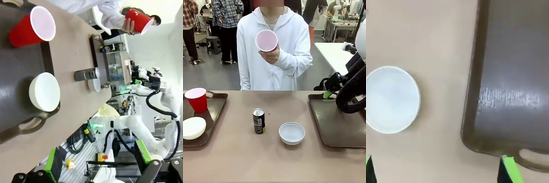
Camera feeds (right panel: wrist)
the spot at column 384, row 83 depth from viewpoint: 40.1 cm
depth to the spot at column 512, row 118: 37.0 cm
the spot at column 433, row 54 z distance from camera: 40.0 cm
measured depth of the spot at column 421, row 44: 40.4 cm
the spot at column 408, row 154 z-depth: 40.0 cm
